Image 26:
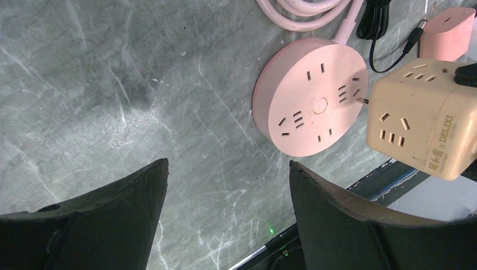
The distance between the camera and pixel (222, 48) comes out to 17.6 cm.
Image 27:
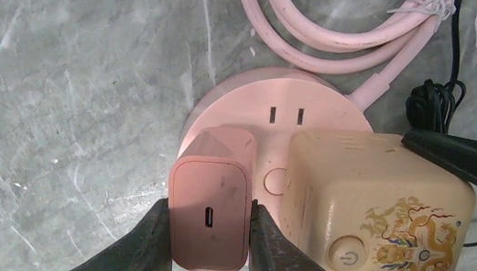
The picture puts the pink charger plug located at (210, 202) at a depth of 12.6 cm.
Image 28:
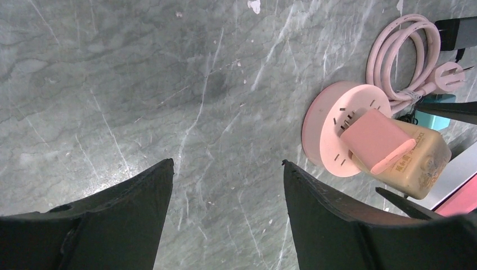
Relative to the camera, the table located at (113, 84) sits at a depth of 17.5 cm.
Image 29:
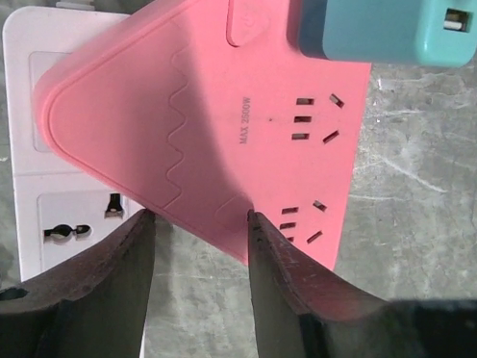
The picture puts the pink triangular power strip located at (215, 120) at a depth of 13.4 cm.
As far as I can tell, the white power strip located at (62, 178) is 14.8 cm from the camera.
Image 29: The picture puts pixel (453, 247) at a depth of 21.8 cm.
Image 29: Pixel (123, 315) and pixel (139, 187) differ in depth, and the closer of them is pixel (123, 315).
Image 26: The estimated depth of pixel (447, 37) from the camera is 22.7 cm.
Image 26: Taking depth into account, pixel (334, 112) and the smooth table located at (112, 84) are 17.6 cm apart.
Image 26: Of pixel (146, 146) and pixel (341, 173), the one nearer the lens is pixel (146, 146).
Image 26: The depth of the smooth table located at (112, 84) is 15.9 cm.
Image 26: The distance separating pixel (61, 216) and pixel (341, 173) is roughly 31.8 cm.
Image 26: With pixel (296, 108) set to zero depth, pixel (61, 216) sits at -13.1 cm.
